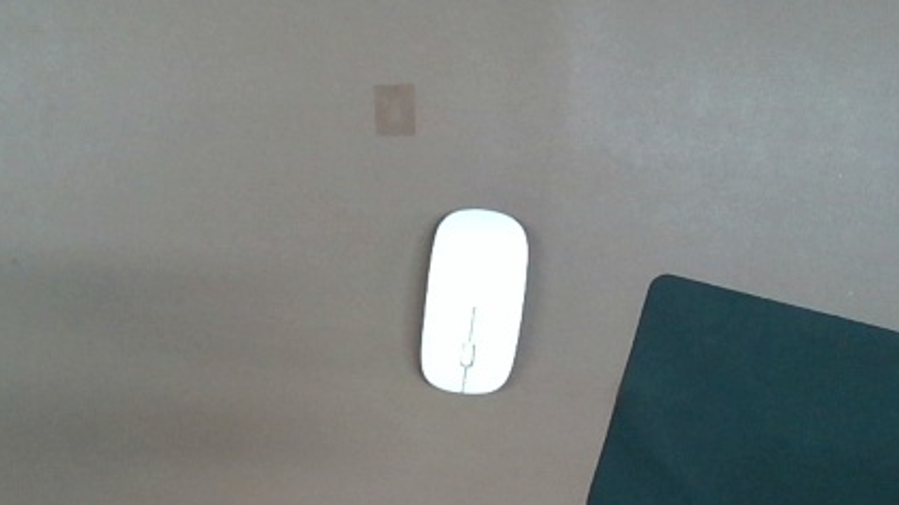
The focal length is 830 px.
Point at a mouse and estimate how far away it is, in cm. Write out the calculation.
Pixel: (480, 250)
Opposite edges: (465, 392), (484, 209)
Span in pixels = sqrt((484 - 465)^2 + (392 - 209)^2) = 184 px
Actual span ≈ 11.1 cm
Depth = focal length * actual span / span in pixels = 830 * 11.1 / 184 = 50.1 cm
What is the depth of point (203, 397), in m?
0.522
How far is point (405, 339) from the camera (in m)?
0.515
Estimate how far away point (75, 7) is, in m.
0.483
